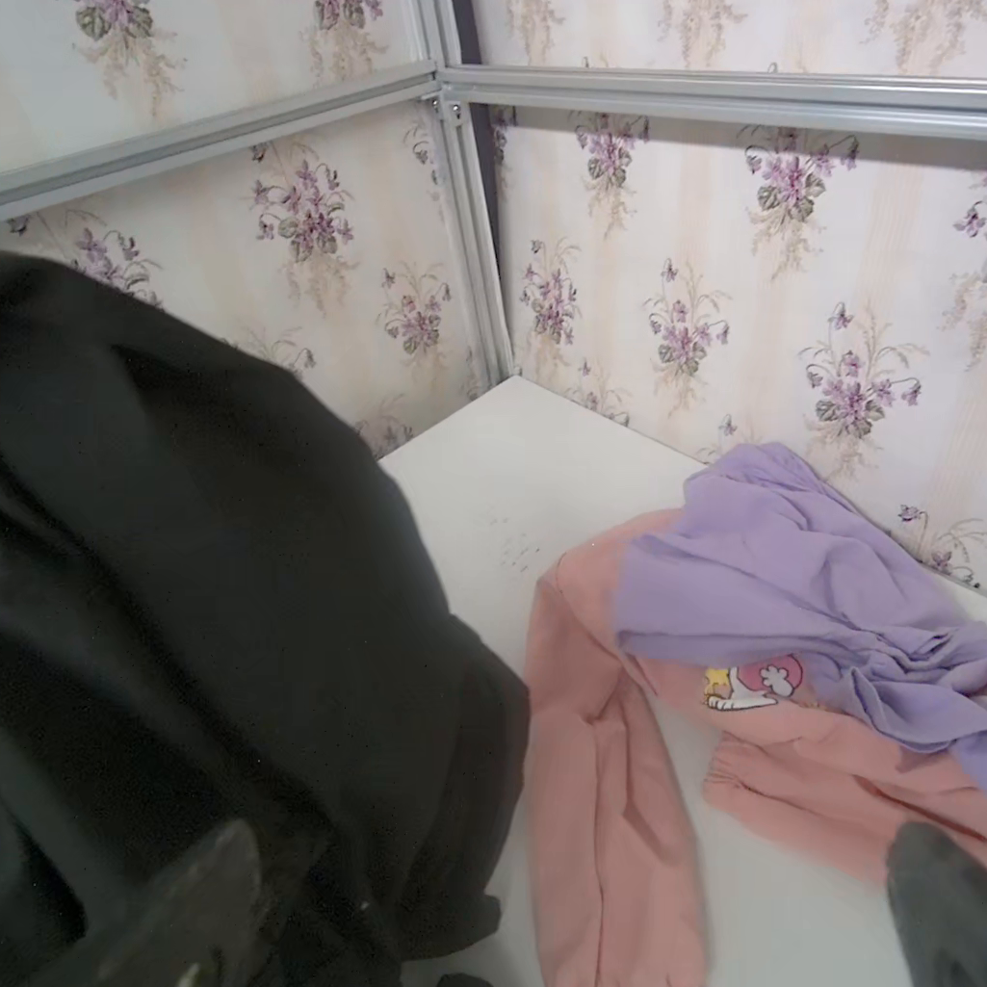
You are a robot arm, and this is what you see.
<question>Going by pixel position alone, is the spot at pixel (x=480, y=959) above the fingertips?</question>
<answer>no</answer>
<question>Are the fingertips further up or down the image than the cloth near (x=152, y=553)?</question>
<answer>down</answer>
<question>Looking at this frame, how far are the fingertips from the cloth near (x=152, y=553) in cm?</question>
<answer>13.9 centimetres</answer>
